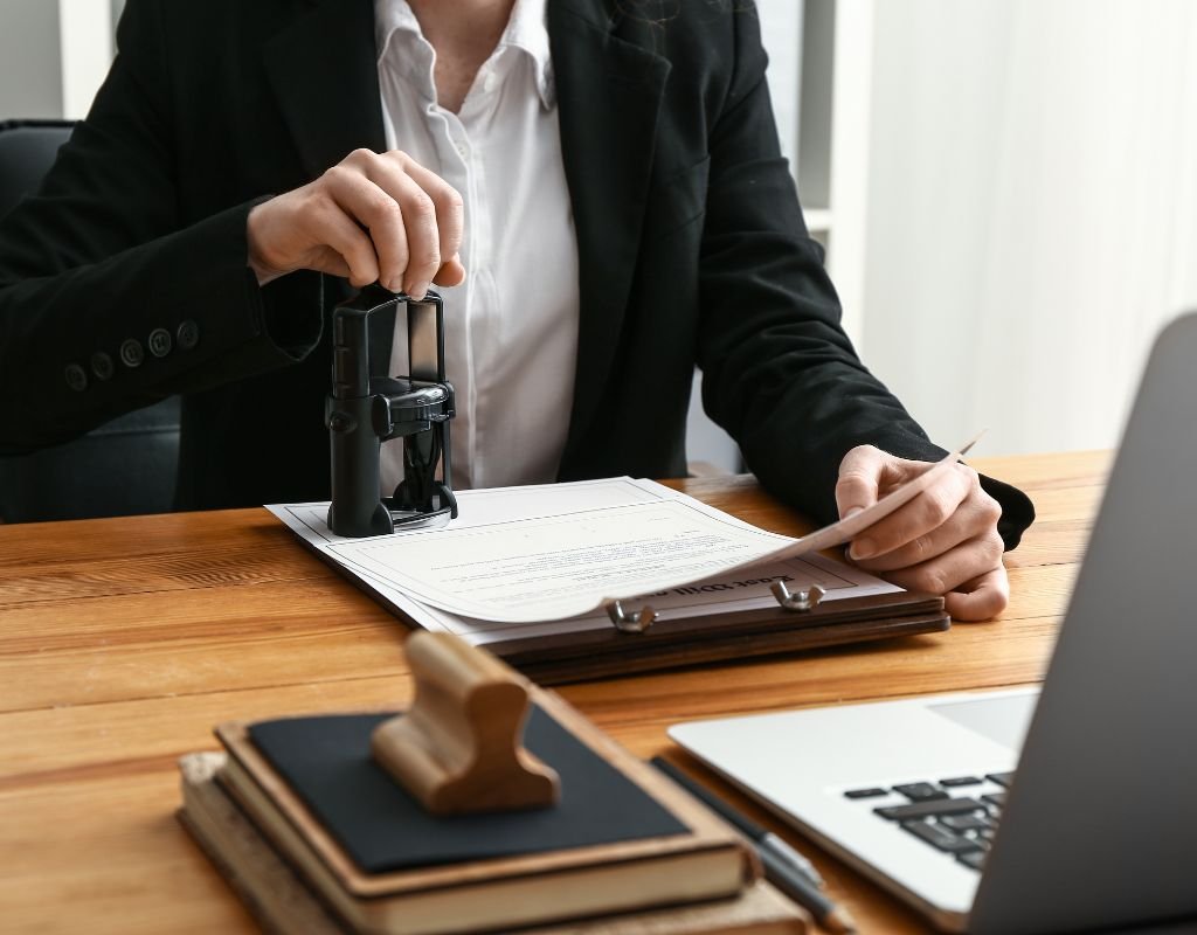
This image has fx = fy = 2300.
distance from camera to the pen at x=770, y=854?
Around 0.829 metres.
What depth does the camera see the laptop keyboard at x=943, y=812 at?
Around 0.865 metres.
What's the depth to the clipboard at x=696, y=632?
Around 1.097 metres.
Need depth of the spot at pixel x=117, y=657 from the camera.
Around 1.102 metres.
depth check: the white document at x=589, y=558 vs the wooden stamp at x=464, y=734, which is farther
The white document.
